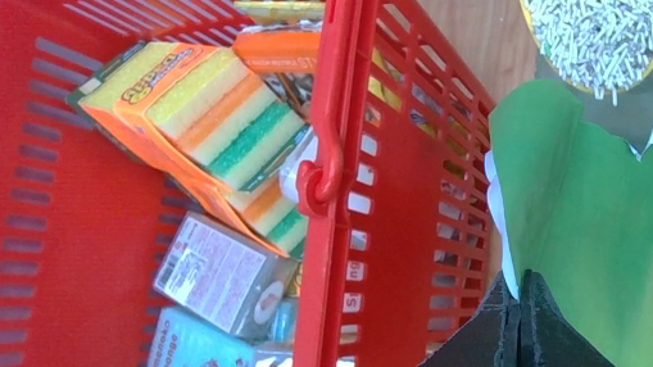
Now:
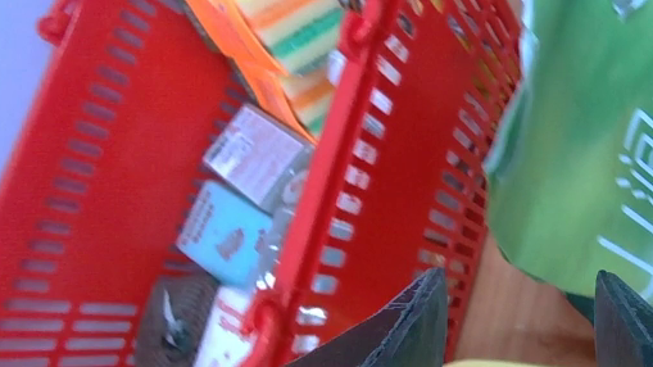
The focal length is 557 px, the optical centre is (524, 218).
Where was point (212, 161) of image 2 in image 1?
[164, 285]
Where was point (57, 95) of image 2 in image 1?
out of view
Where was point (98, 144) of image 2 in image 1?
[24, 302]
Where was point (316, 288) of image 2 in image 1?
out of view
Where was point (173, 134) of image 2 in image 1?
[112, 264]
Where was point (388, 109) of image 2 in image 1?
[363, 249]
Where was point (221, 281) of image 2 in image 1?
out of view
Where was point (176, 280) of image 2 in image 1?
out of view
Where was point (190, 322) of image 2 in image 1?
out of view
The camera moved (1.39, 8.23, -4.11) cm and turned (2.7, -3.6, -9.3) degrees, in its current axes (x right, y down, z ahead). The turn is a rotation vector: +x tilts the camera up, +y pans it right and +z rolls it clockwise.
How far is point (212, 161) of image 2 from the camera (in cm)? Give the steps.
In image 1: (164, 285)
Lens distortion: small
Without the rotation = (164, 285) rotated by (-2.7, 3.6, 9.3) degrees = (202, 254)
Disparity in y = 254 - 161 = 93 px
Pixels from centre = 254 - 218 = 36 px
Depth = (focal length * move down - pixels from centre * move ahead) / disparity = (557 * 8.23 - 36 * (-4.11)) / 93 = (4584.11 - (-147.96)) / 93 = 4732.07 / 93 = 50.9 cm
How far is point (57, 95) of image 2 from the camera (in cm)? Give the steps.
In image 1: out of view, so can't triangulate
Depth by eye: about 41.6 cm
